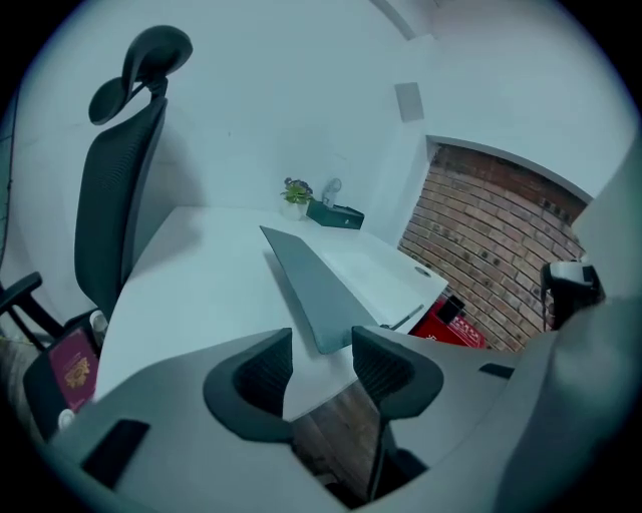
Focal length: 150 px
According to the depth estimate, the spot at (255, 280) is 21.6 cm from the camera.
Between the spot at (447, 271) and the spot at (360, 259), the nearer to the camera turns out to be the spot at (360, 259).
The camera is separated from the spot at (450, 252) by 71.6 cm.
